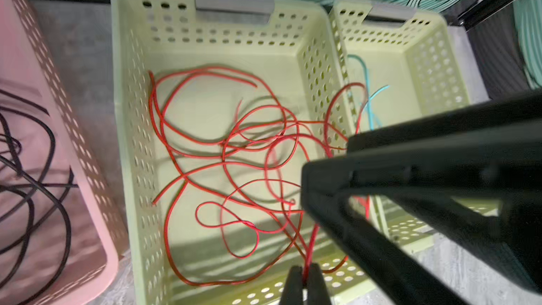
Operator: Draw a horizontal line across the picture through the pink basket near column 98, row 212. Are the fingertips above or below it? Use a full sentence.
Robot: The fingertips appear below the pink basket near column 98, row 212 in the picture.
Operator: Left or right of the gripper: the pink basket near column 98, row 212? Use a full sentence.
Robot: Measured against the claw, the pink basket near column 98, row 212 lies left.
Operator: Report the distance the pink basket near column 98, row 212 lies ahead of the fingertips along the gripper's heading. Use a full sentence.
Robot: The approach-axis offset between the TCP and the pink basket near column 98, row 212 is 6 cm.
